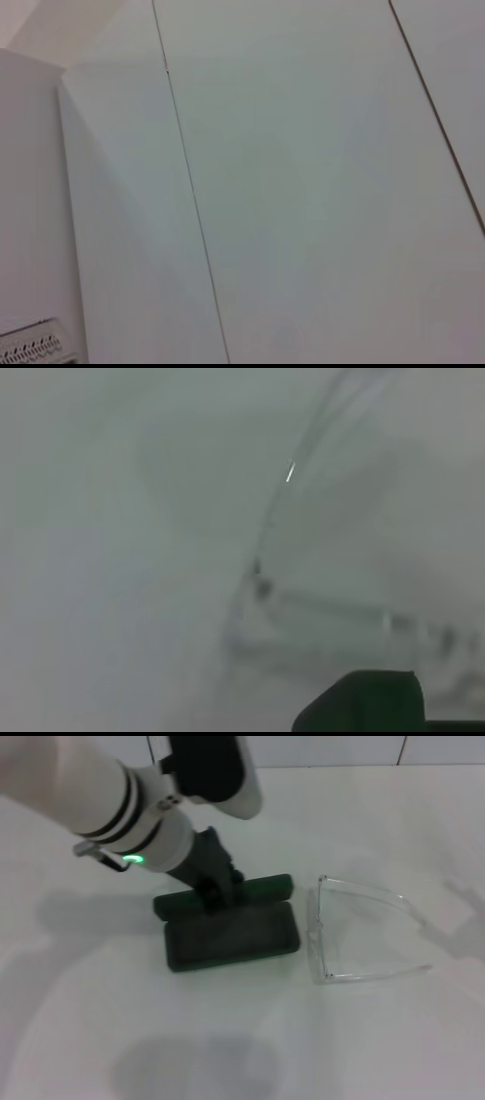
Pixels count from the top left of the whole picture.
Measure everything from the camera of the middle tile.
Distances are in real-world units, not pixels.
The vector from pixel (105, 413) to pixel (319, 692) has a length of 0.154 m.
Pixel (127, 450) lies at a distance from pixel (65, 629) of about 0.081 m.
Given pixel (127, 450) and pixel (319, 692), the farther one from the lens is pixel (127, 450).
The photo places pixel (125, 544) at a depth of 0.348 m.
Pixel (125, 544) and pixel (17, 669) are 0.064 m apart.
